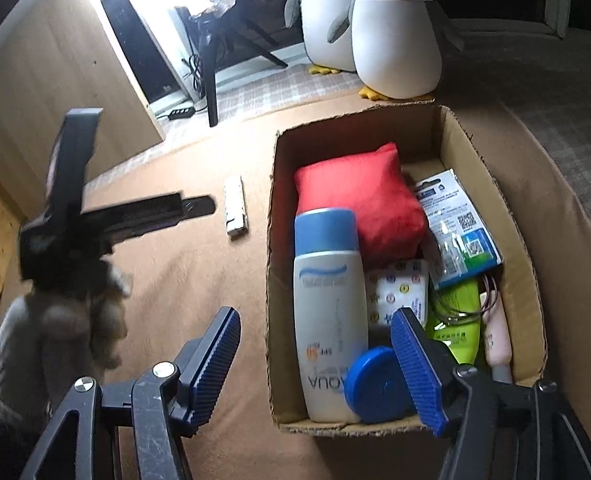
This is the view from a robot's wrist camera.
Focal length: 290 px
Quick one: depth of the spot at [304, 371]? 177 mm.
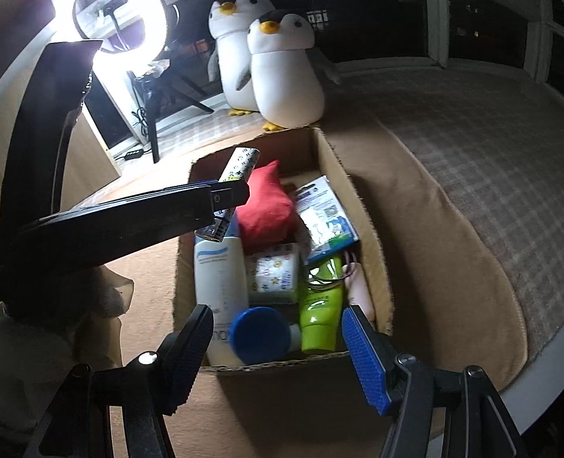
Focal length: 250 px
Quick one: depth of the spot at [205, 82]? 541 mm.
